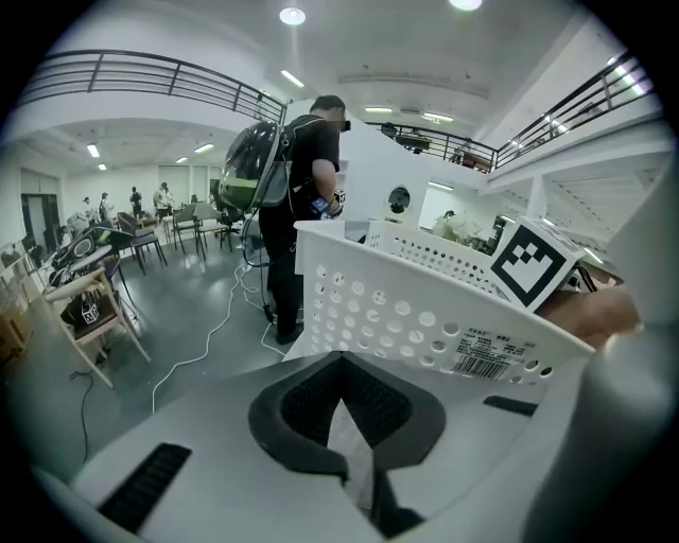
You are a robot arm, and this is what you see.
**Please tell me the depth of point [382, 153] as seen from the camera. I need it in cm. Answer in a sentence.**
The z-distance from the camera to point [382, 153] is 279.8 centimetres.

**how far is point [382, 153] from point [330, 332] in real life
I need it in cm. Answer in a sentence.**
The estimated distance from point [382, 153] to point [330, 332] is 380.3 centimetres.

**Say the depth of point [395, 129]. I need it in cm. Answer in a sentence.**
The distance from the camera to point [395, 129] is 346.1 centimetres.

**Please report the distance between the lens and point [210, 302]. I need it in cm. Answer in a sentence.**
The depth of point [210, 302] is 125.7 centimetres.

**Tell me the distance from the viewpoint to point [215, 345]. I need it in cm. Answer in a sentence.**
The depth of point [215, 345] is 92.3 centimetres.

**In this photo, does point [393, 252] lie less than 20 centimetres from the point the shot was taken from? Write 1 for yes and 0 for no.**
0

